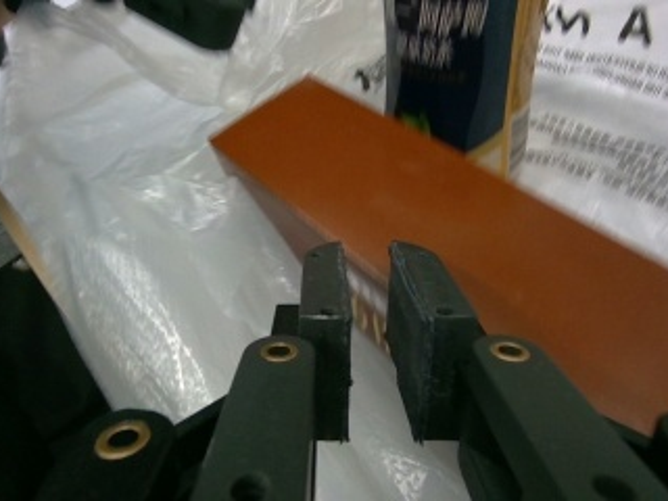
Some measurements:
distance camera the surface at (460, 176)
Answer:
11.3 cm.
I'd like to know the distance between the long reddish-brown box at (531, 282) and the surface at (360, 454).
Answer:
8.7 cm.
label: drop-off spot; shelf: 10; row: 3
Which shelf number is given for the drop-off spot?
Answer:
The drop-off spot is on shelf 10.
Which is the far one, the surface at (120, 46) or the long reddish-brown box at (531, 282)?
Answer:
The surface at (120, 46).
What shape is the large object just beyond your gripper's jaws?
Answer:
It is a long rectangular box.
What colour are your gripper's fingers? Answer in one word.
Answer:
Black
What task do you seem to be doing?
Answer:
Reaching to grasp an item
